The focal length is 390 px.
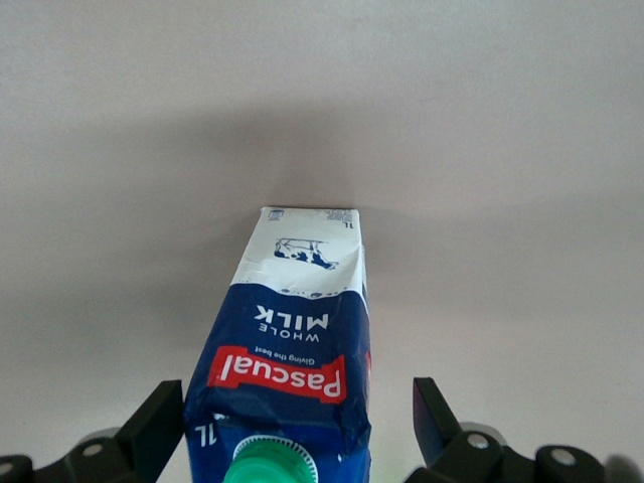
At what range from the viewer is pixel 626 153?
278 mm

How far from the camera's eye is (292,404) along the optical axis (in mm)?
141

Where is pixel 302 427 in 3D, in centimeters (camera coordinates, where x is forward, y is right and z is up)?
(13.4, -0.8, -6.4)

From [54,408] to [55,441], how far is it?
0.163ft

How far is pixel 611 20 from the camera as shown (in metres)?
0.244

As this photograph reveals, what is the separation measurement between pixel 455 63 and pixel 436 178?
78mm

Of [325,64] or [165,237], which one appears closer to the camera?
[325,64]

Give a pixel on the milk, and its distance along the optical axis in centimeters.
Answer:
(292, 341), 17.1 centimeters

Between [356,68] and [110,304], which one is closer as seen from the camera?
[356,68]

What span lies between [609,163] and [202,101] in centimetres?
29.5

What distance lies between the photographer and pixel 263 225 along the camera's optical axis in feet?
0.882

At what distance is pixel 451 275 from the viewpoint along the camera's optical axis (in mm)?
321

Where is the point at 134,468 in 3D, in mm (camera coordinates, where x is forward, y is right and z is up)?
(108, -53, -63)

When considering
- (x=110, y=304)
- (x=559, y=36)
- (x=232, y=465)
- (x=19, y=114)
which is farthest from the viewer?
(x=110, y=304)

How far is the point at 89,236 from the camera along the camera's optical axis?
31.0 cm

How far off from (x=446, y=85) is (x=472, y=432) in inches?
8.85

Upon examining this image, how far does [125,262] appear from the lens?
1.048 feet

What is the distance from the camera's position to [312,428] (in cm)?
13.4
